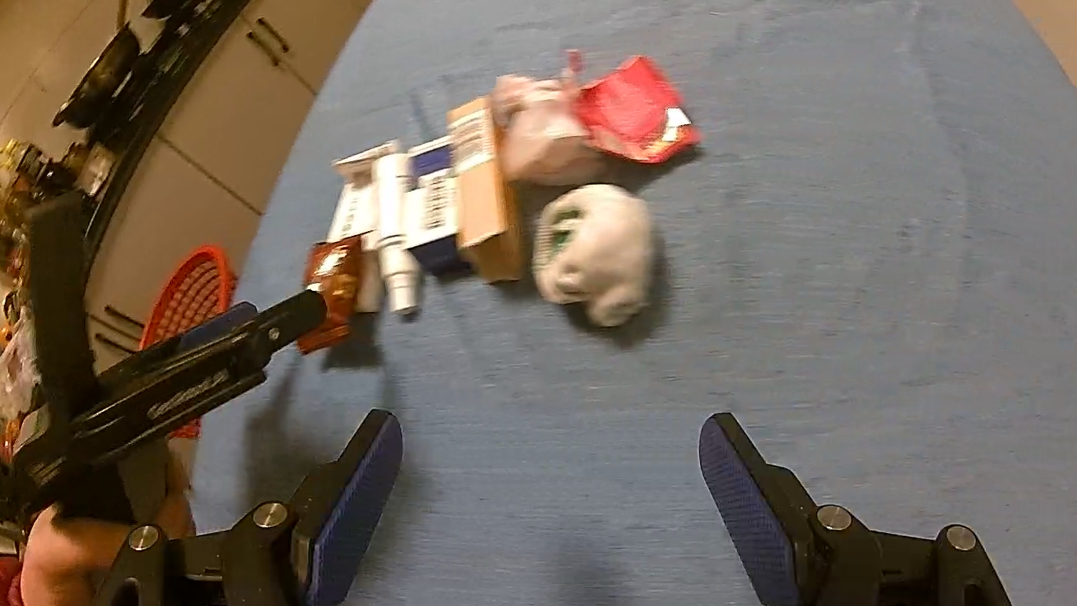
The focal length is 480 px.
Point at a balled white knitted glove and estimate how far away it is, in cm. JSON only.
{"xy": [595, 247], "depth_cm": 19.5}
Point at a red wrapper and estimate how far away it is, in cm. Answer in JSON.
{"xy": [635, 116], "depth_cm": 26.9}
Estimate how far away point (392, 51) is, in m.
0.436
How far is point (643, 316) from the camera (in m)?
0.231
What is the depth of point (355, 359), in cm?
28.2
